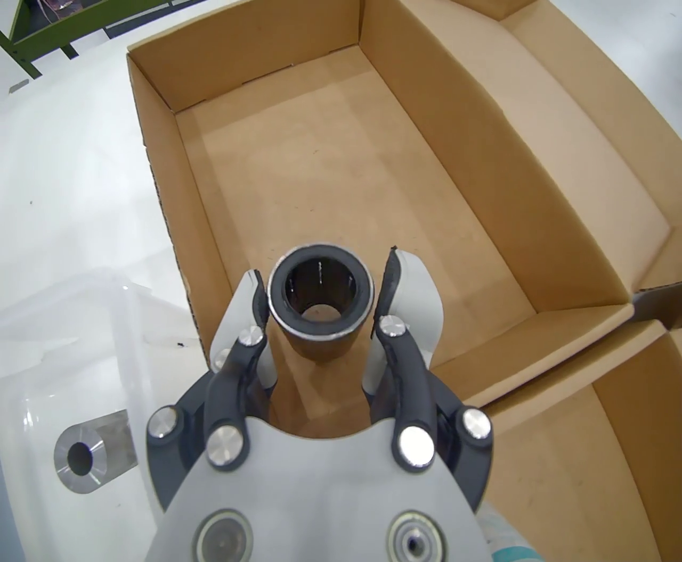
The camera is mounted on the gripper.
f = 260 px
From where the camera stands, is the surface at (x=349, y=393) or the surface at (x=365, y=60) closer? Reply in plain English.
The surface at (x=349, y=393) is in front.
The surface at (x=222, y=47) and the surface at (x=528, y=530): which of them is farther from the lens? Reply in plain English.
That would be the surface at (x=222, y=47).
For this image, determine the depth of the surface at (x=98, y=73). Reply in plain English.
Around 27.2 cm.
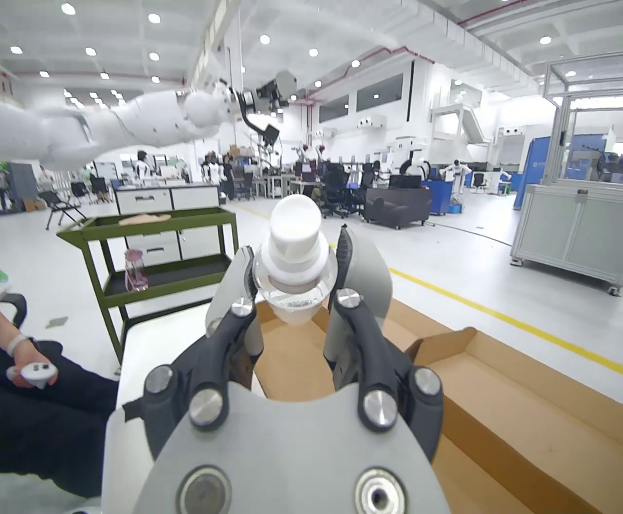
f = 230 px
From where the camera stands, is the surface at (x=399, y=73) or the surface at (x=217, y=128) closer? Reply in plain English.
The surface at (x=217, y=128) is in front.
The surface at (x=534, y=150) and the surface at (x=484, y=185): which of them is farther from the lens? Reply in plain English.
That would be the surface at (x=484, y=185).
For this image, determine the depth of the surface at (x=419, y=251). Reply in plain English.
Around 261.2 cm.
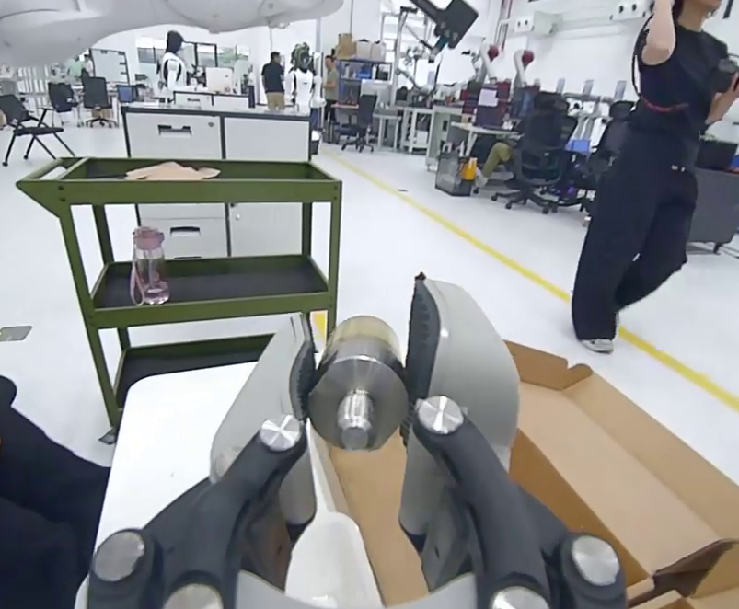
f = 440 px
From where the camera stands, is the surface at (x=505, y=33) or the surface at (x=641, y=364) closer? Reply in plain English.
The surface at (x=641, y=364) is in front.
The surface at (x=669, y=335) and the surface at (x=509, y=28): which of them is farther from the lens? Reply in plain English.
That would be the surface at (x=509, y=28).
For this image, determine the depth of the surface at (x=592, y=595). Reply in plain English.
Around 6.2 cm.
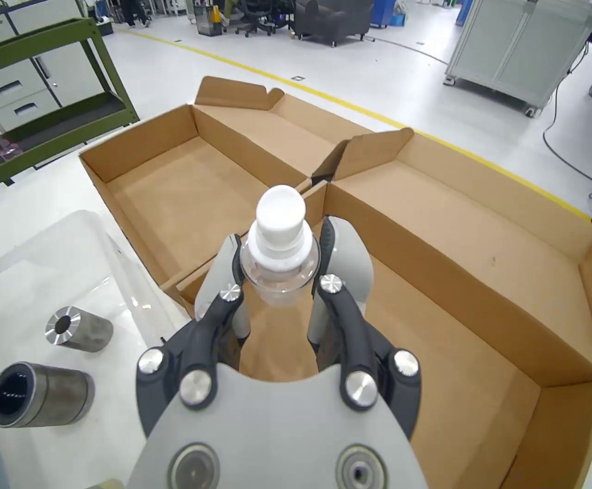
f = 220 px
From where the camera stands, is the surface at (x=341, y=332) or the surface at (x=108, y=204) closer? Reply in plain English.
The surface at (x=341, y=332) is in front.
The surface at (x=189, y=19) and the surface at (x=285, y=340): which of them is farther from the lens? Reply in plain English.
That would be the surface at (x=189, y=19).
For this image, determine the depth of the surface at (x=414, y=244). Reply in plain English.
Around 23.4 cm.
